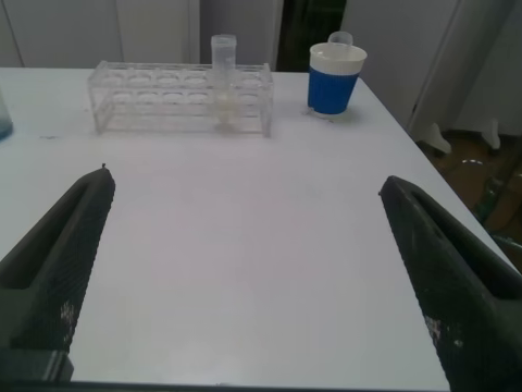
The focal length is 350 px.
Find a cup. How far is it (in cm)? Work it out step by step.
Pixel: (337, 59)
Opposite edges: (315, 111), (346, 33)
Span in the image = sqrt((346 - 315)^2 + (111 - 33)^2) = 84 px
Actual span ≈ 11.4 cm
Depth = focal length * actual span / span in the image = 350 * 11.4 / 84 = 47.5 cm
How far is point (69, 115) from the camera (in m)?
0.523
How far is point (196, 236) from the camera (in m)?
0.338
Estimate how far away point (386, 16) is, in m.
1.369
